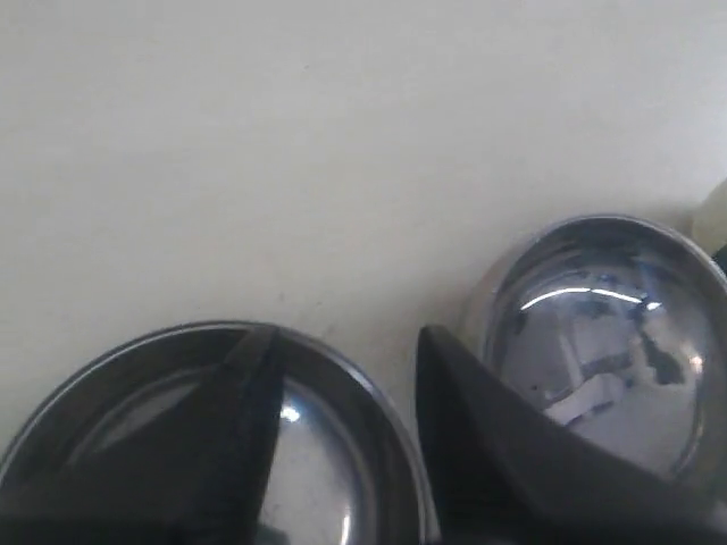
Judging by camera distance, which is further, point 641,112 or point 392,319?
point 641,112

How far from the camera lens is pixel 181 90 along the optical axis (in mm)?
269

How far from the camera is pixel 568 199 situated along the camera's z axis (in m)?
0.307

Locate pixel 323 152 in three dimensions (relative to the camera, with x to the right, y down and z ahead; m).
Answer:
(-0.019, -0.047, 0.278)

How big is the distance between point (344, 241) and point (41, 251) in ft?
0.430

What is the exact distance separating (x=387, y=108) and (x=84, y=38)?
0.148m

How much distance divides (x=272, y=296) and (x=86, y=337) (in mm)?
78

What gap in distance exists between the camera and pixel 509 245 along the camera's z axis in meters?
0.292

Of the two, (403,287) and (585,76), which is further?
(585,76)

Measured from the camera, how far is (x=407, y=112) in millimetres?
295

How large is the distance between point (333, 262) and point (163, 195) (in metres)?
0.083

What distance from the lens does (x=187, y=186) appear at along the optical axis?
258 millimetres

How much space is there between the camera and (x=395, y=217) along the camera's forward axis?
0.918 feet

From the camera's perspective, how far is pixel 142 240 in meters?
0.249

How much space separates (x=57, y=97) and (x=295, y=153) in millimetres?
109

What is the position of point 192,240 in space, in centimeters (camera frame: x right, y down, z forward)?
(-7.6, -0.3, 25.3)

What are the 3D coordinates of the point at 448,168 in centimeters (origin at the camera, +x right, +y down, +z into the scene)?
(4.6, -4.1, 29.3)

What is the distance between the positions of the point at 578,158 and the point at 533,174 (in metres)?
0.031

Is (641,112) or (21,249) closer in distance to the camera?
(21,249)

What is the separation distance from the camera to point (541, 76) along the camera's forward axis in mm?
321

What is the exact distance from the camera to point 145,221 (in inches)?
9.86
